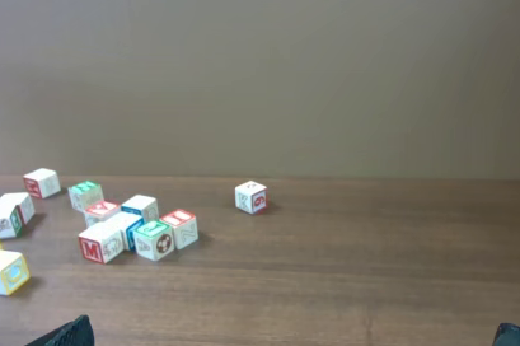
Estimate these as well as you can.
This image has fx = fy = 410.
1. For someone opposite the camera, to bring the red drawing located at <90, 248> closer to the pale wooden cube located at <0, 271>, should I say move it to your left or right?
right
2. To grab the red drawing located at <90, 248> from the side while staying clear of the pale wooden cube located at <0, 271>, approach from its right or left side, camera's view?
right
